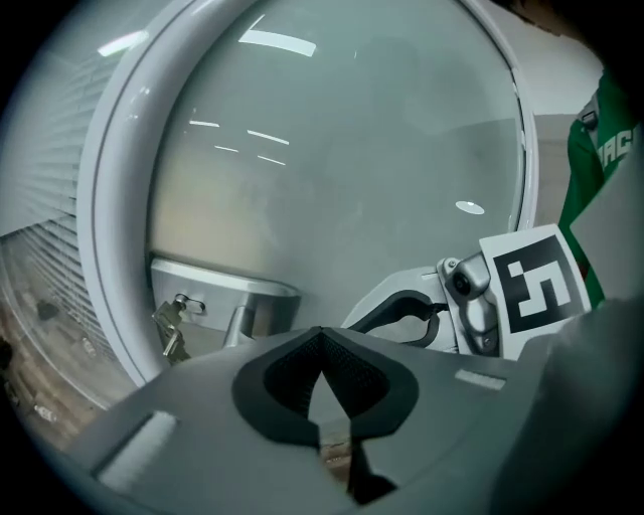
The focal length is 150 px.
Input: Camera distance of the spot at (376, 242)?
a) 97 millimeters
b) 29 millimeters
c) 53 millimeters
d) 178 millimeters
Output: d) 178 millimeters
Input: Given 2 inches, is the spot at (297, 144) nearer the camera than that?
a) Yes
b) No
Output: b) No
